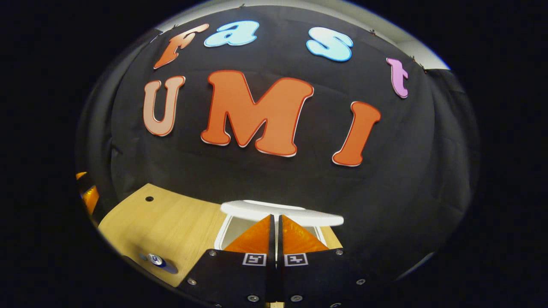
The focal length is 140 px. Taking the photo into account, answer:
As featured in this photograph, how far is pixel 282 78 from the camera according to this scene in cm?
40.8

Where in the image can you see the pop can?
(157, 261)

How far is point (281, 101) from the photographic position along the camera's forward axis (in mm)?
439

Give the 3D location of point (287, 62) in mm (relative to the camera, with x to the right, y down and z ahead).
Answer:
(46, -392, 386)

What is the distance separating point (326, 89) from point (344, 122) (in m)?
0.160

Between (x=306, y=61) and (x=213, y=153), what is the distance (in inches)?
21.61

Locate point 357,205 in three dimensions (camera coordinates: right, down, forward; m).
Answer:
(0.444, 0.295, 0.599)

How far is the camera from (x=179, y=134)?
1.584 ft

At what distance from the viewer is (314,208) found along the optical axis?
2.050ft

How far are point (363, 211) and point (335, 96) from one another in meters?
0.681

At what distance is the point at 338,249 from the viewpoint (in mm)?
64

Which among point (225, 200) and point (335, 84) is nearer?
point (335, 84)

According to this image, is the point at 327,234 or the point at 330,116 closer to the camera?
the point at 330,116

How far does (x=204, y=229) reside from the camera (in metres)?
0.462

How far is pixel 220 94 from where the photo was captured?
1.387ft

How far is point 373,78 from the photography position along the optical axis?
385 millimetres

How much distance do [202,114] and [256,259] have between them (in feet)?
1.775
